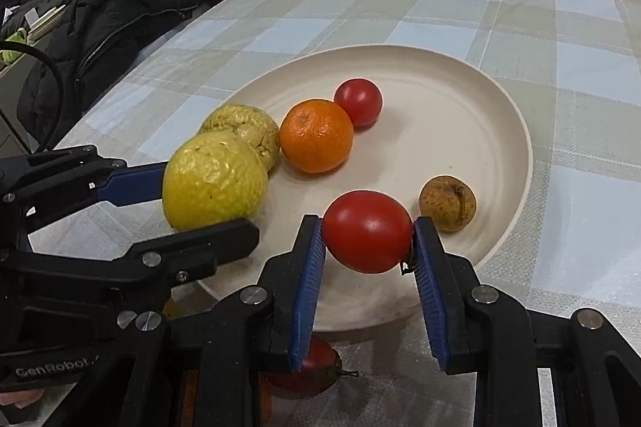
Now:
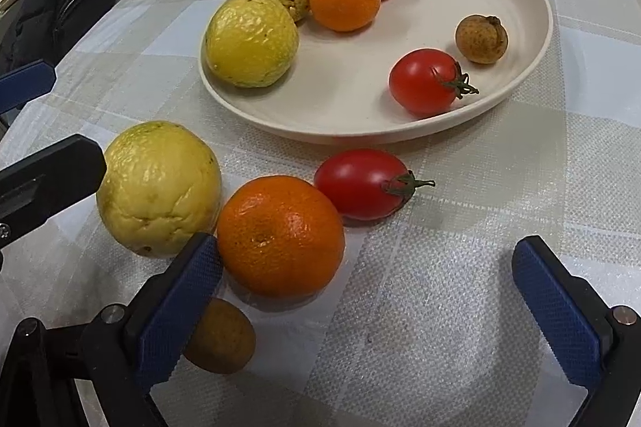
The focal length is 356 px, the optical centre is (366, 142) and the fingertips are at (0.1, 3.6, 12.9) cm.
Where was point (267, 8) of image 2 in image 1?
[228, 154]
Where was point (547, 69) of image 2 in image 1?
[523, 230]
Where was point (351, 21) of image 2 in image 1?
[318, 167]
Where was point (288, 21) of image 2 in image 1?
[253, 166]
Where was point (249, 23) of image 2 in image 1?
[206, 175]
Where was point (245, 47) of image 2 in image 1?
[201, 206]
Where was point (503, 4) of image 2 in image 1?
[488, 142]
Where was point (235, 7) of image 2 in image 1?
[195, 154]
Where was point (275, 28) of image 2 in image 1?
[234, 180]
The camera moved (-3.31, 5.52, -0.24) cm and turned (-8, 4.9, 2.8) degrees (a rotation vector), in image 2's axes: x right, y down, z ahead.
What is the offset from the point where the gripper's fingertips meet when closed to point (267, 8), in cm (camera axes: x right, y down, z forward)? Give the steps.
Match in image 1: (228, 154)
Lens distortion: too large to triangulate
Depth by eye ≈ 15.3 cm
Right of the camera ≈ -4.6 cm
Down from the camera ≈ -6.2 cm
From the fingertips = (right, down, depth) − fingertips = (-4.6, -6.2, 15.3) − (0.1, 3.6, 12.9) = (-4.7, -9.8, 2.4) cm
Between the fingers? no
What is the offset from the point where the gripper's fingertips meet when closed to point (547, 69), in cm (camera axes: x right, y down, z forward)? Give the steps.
Match in image 1: (523, 230)
Lens distortion: too large to triangulate
Depth by eye ≈ 16.9 cm
Right of the camera ≈ 9.6 cm
Down from the camera ≈ -3.9 cm
From the fingertips = (right, down, depth) − fingertips = (9.6, -3.9, 16.9) − (0.1, 3.6, 12.9) = (9.5, -7.5, 4.0) cm
Between the fingers? no
